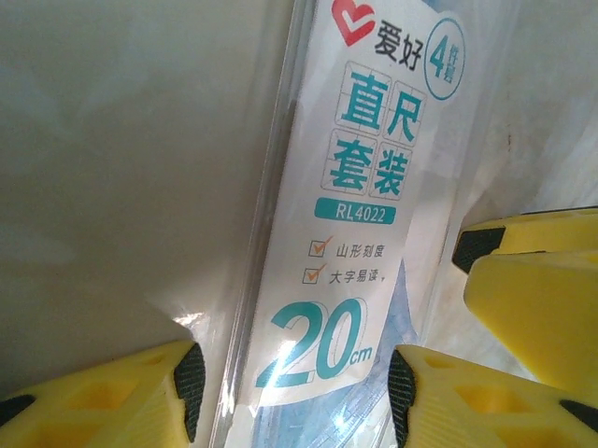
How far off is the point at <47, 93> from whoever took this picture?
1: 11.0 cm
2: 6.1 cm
2
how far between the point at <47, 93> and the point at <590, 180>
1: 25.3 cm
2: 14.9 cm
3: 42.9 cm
1
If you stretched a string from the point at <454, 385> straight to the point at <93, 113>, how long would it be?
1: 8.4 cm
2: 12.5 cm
1
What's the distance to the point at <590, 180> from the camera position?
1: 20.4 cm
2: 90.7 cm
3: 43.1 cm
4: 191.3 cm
1
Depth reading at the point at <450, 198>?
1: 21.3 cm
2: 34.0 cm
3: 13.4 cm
3
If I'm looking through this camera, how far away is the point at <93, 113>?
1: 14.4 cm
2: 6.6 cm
2
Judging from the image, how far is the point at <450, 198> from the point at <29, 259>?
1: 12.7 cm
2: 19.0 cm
1
